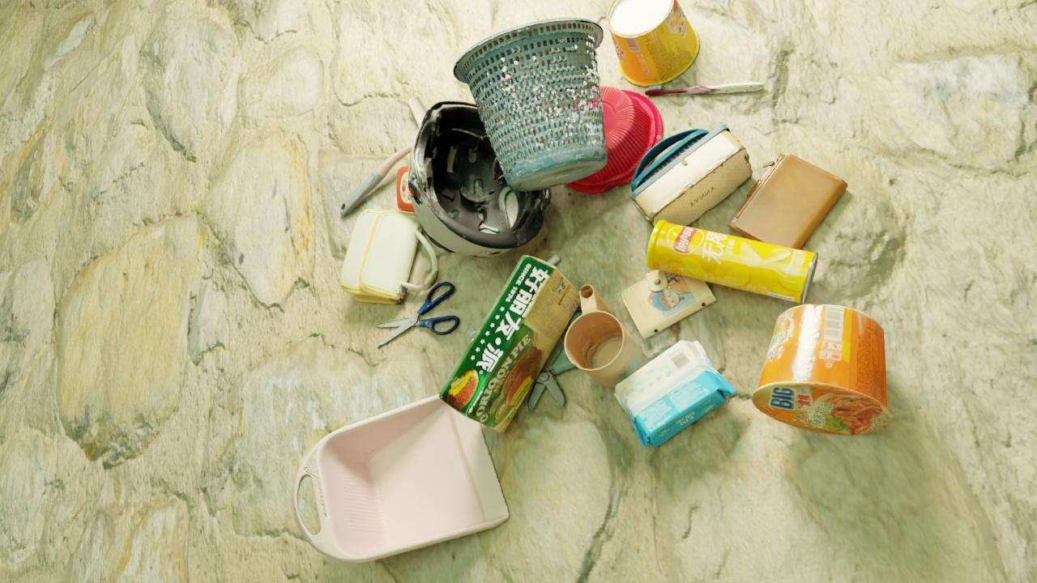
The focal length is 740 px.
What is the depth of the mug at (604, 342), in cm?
103.3
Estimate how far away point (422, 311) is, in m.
1.242
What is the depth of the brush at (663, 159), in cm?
111.8
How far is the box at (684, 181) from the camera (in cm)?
107.0
